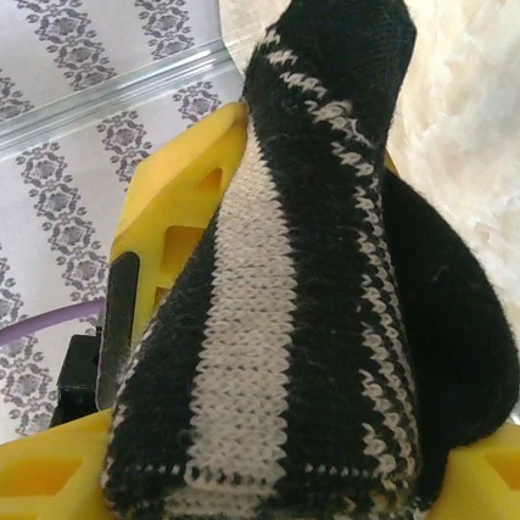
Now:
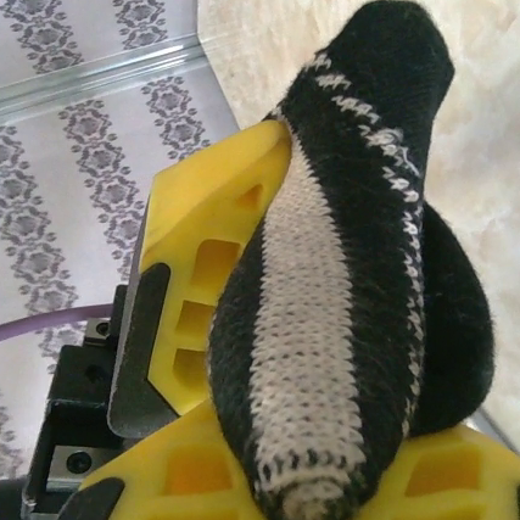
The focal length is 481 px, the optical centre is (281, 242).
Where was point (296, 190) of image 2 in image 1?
[248, 174]
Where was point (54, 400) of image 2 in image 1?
[63, 386]
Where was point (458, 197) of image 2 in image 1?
[476, 178]
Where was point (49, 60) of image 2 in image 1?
[84, 76]
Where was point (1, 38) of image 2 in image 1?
[39, 60]
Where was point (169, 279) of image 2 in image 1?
[139, 267]
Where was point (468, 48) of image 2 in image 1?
[469, 24]
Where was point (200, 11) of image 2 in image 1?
[222, 15]
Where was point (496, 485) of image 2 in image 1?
on the gripper
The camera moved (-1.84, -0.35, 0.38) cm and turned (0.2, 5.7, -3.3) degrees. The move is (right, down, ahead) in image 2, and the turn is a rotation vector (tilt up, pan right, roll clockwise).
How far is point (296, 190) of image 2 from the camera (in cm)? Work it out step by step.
Match in image 1: (248, 174)
Lens distortion: small
Without the rotation = (248, 174) rotated by (-0.2, -5.7, 3.3) degrees = (203, 172)
Shift in x = 203 - 296 = -93 px
Pixels from centre = 203 - 281 = -78 px
Depth = (focal length × move right - pixels from centre × move ahead) / shift = (481 × (-1.84) - (-78) × 0.38) / (-93) = (-885.04 - (-29.64)) / (-93) = -855.4 / (-93) = 9.2 cm
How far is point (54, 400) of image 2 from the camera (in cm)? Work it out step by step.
Match in image 1: (63, 386)
Lens distortion: small
Without the rotation = (63, 386) rotated by (-0.2, -5.7, 3.3) degrees = (-6, 381)
Shift in x = -6 - 54 = -60 px
Pixels from centre = -6 - 281 = -287 px
Depth = (focal length × move right - pixels from centre × move ahead) / shift = (481 × (-1.84) - (-287) × 0.38) / (-60) = (-885.04 - (-109.06)) / (-60) = -775.98 / (-60) = 12.9 cm
